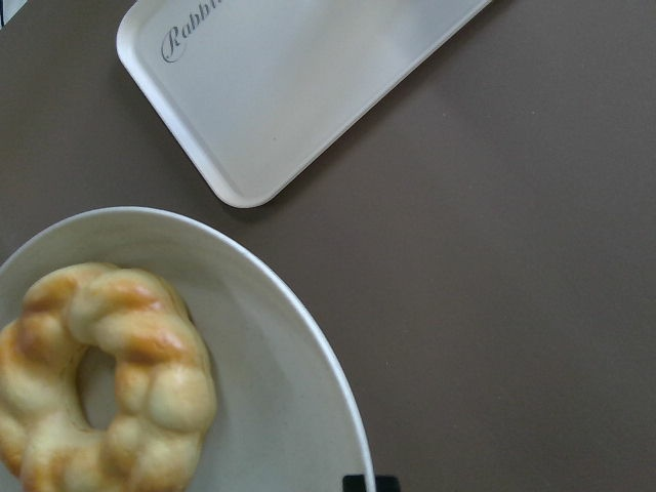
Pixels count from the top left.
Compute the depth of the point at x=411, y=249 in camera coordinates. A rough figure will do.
Approximately 0.34 meters.
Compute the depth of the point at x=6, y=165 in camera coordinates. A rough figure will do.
Approximately 0.46 meters.
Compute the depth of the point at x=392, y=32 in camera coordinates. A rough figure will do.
Approximately 0.35 meters.
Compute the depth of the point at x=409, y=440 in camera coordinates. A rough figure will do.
Approximately 0.33 meters.
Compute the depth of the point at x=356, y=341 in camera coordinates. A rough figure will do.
Approximately 0.34 meters.
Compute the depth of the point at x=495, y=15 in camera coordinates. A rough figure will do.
Approximately 0.33 meters.
